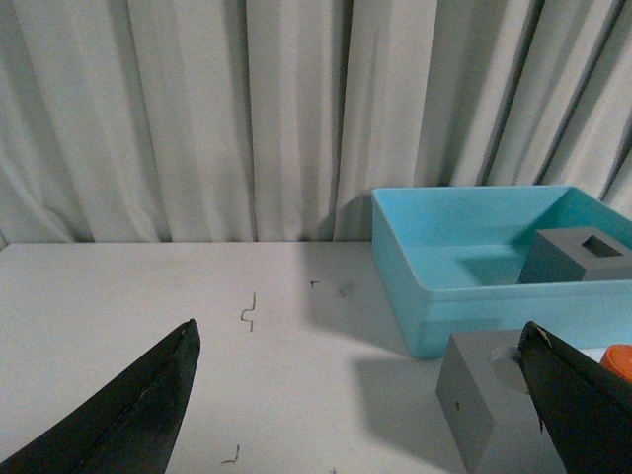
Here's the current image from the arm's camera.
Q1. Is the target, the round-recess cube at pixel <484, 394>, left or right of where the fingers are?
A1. right

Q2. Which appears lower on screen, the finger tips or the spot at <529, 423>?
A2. The spot at <529, 423>

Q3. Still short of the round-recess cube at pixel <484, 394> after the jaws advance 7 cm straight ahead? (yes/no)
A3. Yes

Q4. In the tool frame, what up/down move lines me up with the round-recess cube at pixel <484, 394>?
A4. 17.6 cm down

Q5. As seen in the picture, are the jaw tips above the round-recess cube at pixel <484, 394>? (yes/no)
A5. Yes

